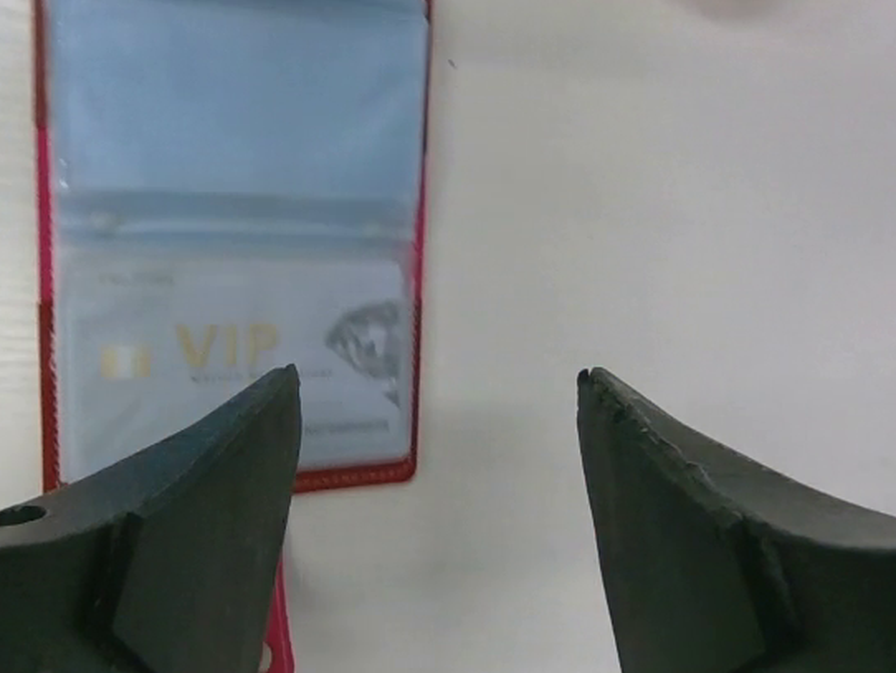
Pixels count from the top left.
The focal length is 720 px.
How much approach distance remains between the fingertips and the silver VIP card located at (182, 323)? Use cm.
3.3 cm.
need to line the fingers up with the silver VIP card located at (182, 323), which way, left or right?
Left.
